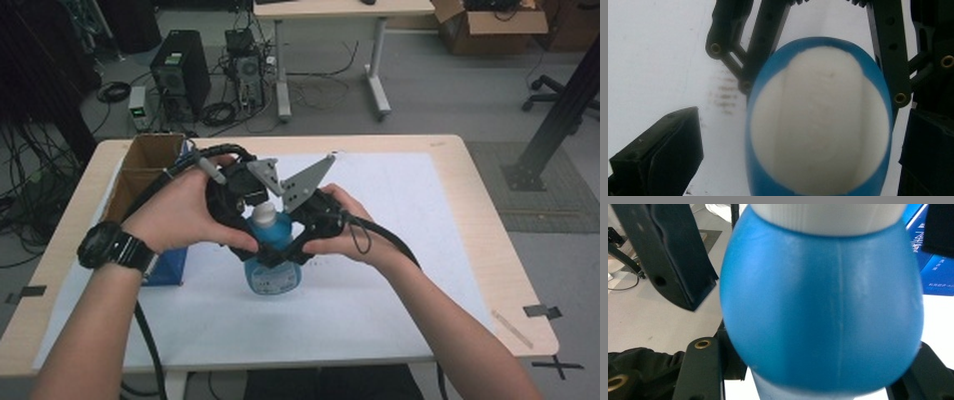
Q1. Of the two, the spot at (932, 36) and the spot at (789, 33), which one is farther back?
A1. The spot at (789, 33)

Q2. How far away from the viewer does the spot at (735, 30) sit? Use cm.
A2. 11.2 centimetres

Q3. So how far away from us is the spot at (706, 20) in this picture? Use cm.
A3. 34.5 centimetres

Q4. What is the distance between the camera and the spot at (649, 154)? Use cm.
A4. 6.6 centimetres

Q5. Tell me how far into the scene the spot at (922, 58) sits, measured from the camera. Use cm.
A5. 10.8 centimetres

